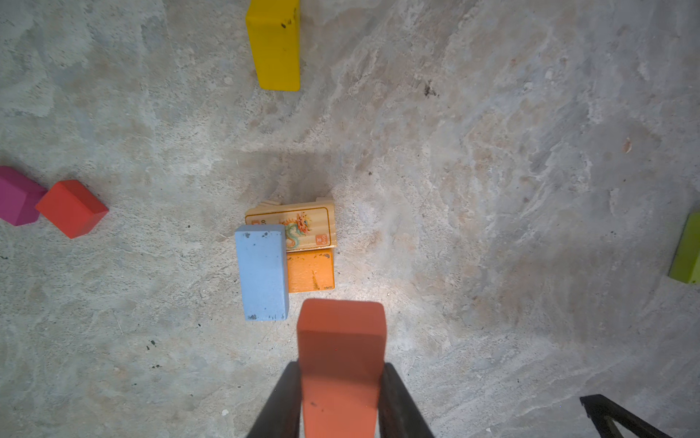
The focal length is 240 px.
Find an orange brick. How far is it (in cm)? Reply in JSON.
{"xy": [311, 271], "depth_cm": 17.5}
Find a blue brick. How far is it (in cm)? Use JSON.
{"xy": [263, 271], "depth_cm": 15.7}
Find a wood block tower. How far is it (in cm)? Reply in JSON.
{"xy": [302, 227], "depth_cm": 16.6}
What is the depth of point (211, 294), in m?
0.226
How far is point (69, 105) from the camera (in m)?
0.178
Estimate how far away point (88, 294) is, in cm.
22.1
